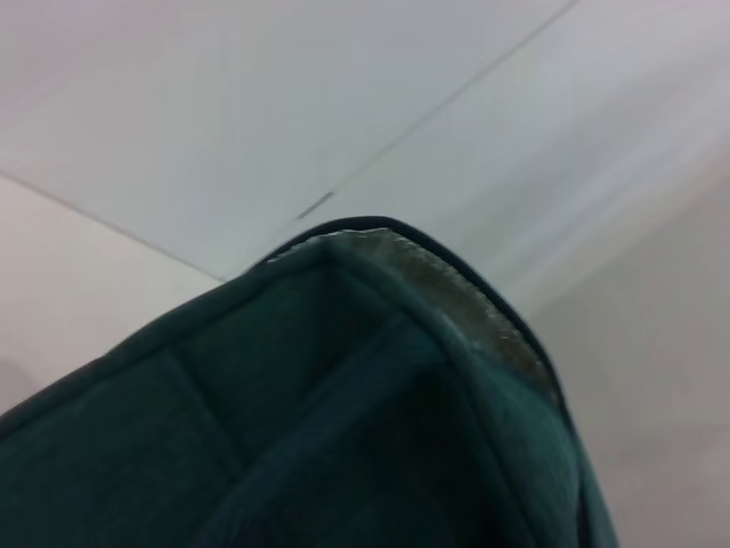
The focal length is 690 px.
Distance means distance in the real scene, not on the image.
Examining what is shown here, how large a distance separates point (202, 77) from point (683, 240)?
1.42 m

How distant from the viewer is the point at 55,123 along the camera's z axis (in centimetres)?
43.7

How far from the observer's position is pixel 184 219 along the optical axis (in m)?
0.59

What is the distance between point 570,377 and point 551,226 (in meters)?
0.60

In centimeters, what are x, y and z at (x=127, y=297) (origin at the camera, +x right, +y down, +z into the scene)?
(-16.4, 1.4, 49.6)

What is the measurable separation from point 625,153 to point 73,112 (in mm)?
877

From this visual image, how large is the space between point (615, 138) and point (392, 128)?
0.49 m

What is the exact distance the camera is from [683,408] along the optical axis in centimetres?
159.4

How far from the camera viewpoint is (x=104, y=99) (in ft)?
1.45

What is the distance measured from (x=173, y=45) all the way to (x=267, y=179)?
18.6cm

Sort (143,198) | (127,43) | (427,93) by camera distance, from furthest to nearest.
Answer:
(427,93) > (143,198) > (127,43)

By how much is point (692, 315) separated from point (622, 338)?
16.0cm

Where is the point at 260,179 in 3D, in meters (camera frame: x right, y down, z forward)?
(-0.085, -0.085, 0.605)

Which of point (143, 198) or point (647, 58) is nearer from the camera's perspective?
point (143, 198)

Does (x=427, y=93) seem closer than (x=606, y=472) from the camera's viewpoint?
Yes

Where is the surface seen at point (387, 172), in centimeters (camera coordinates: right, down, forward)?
(3.0, -10.8, 72.1)

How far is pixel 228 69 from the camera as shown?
480 millimetres

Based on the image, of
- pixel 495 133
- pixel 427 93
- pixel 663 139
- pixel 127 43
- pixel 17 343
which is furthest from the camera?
pixel 663 139

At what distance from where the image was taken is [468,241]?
3.341 feet

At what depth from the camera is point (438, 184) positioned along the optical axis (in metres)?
0.81

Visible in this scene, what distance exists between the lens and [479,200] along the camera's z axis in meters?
0.92

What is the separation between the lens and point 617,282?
1642mm
